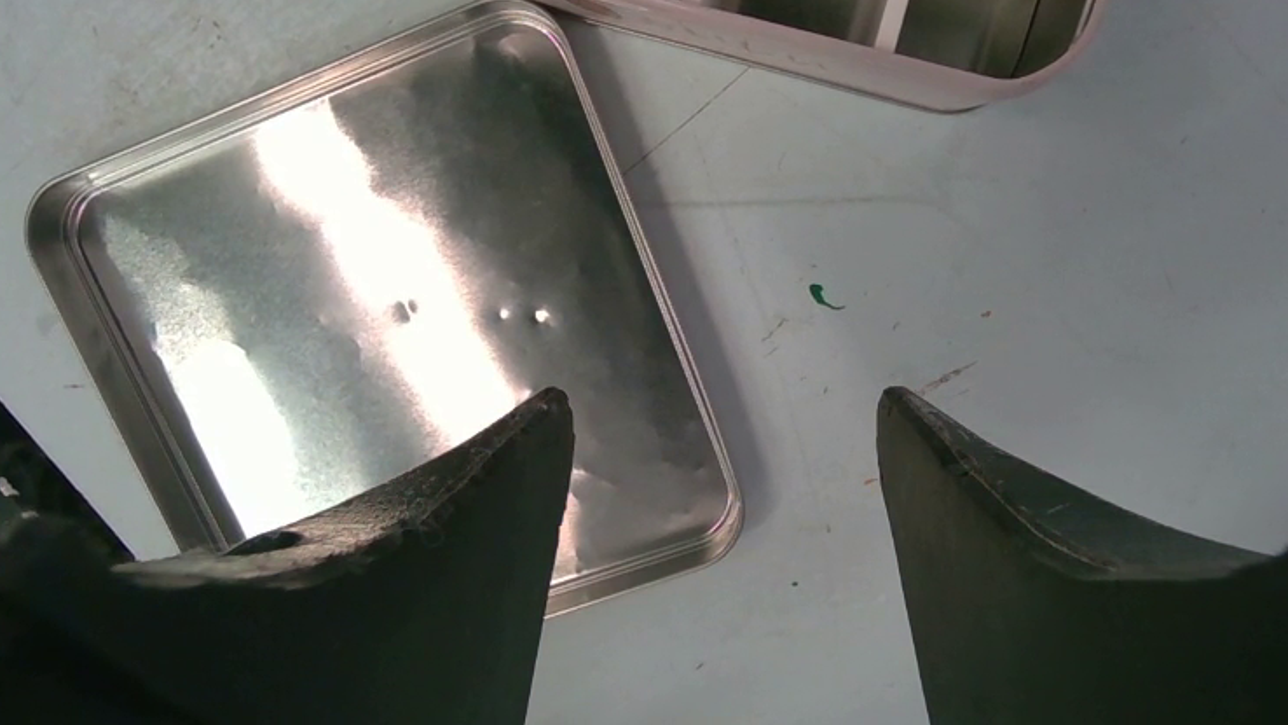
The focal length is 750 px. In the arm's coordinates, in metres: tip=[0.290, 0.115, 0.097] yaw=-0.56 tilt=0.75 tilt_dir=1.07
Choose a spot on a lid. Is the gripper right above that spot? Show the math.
Lid: pixel (379, 294)
Where the gripper would land: (738, 329)
Error right in the image ≈ -0.116 m
Error up in the image ≈ 0.011 m
Image right, in the arm's axes = (cos(yaw), sin(yaw)) = (cos(-0.56), sin(-0.56)) = (0.847, -0.531)
Image up, in the arm's axes = (-sin(yaw), cos(yaw)) = (0.531, 0.847)
Move = error right × image right + error up × image up = -0.116 × (0.847, -0.531) + 0.011 × (0.531, 0.847) = (-0.092, 0.071) m
Goal = tip + move = (0.290, 0.115) + (-0.092, 0.071) = (0.198, 0.186) m
Distance to move = √((-0.092)² + 0.071²) = 0.116 m
Lined up (within 0.02 m)? 0.116 ≥ 0.02, so no
